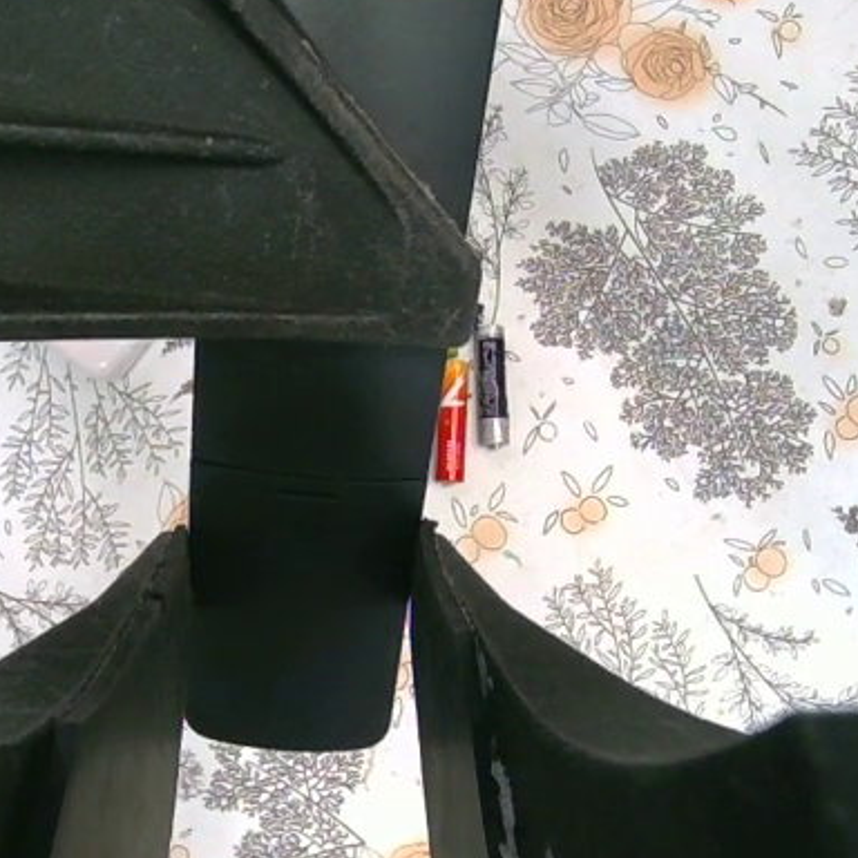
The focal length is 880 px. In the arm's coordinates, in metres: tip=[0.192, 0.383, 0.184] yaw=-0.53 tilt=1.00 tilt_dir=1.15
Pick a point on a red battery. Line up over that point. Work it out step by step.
Red battery: pixel (454, 454)
Where the gripper would land: (305, 553)
Offset right in the picture ≈ 0.025 m
Offset up in the picture ≈ 0.033 m
Picture right, in the arm's axes = (cos(yaw), sin(yaw)) = (cos(-0.53), sin(-0.53)) = (0.863, -0.506)
Picture up, in the arm's axes = (-sin(yaw), cos(yaw)) = (0.506, 0.863)
Move = offset right · picture right + offset up · picture up = 0.025 · (0.863, -0.506) + 0.033 · (0.506, 0.863) = (0.038, 0.016) m
Goal = tip + move = (0.192, 0.383) + (0.038, 0.016) = (0.230, 0.399) m
Distance to move = √(0.038² + 0.016²) = 0.041 m
Lined up to begin with (within 0.02 m)? 0.041 ≥ 0.02, so no
